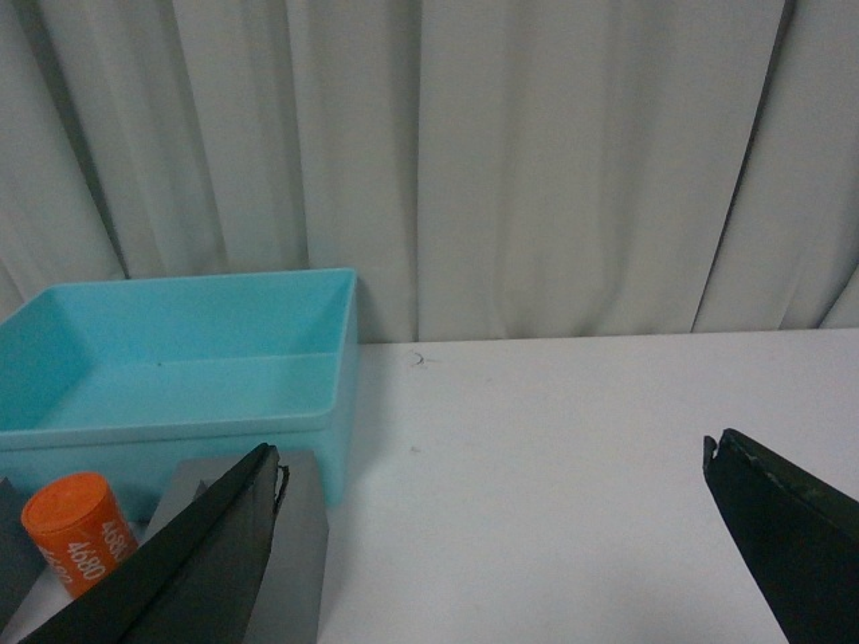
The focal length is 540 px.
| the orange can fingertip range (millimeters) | 315 |
